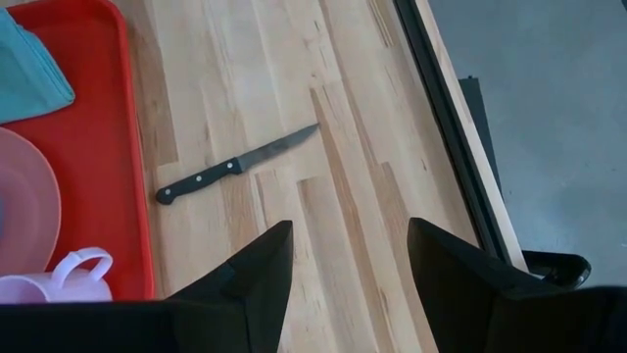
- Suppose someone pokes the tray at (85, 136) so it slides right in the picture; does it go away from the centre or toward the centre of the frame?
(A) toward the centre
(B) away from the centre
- A
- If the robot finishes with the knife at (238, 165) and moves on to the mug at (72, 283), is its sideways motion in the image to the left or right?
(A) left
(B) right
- A
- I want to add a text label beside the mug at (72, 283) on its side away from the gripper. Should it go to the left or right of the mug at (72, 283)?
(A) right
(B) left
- B
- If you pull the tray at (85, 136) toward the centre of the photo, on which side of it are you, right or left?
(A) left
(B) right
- B
